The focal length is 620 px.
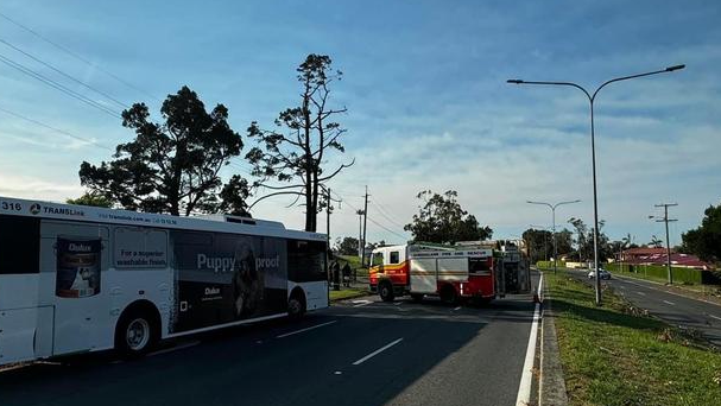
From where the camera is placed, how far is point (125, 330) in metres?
12.6

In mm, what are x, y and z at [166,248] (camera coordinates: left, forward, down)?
(4388, 14051, 1038)

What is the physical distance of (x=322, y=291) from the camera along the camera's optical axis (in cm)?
2132

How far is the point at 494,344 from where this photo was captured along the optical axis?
47.0ft

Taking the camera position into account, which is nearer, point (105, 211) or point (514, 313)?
point (105, 211)

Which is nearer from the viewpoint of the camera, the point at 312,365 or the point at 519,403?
the point at 519,403

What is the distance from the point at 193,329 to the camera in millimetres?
14637

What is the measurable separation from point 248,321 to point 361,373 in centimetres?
717

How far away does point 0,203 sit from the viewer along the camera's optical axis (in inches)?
403

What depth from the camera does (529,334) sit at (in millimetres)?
16537

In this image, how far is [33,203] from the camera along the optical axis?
10.8 m

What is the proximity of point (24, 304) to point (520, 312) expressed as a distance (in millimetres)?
18243

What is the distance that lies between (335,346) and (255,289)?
13.9 ft

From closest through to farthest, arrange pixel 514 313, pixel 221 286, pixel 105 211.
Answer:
pixel 105 211
pixel 221 286
pixel 514 313

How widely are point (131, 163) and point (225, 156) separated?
634 centimetres

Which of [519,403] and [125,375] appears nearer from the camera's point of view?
[519,403]

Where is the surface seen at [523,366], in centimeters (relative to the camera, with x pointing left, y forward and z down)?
(-298, 1123, 299)

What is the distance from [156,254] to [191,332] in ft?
7.31

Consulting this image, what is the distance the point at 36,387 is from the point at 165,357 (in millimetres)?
3062

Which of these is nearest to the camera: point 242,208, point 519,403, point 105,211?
point 519,403

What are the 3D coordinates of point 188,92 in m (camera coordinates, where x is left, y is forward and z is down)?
(11.74, 42.23, -7.57)

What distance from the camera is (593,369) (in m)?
9.76

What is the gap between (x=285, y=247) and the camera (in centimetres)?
1918
